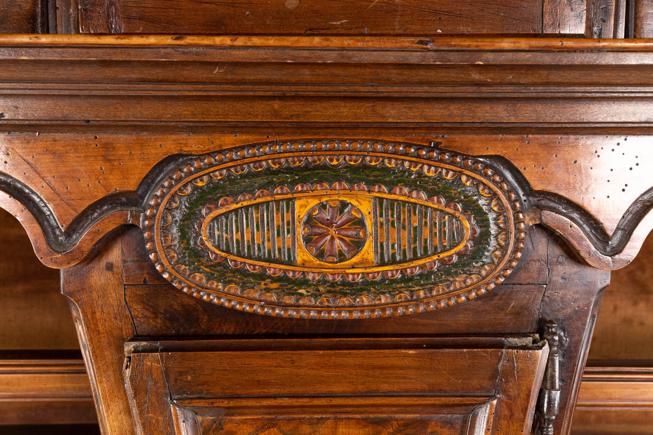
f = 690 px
Could you tell me how long the oval beaded border near [339, 146] is in the real world (inches)?
Answer:
11.8 inches.
What's the camera depth reading for the oval beaded border near [339, 146] (inches)?
Answer:
20.9 inches.
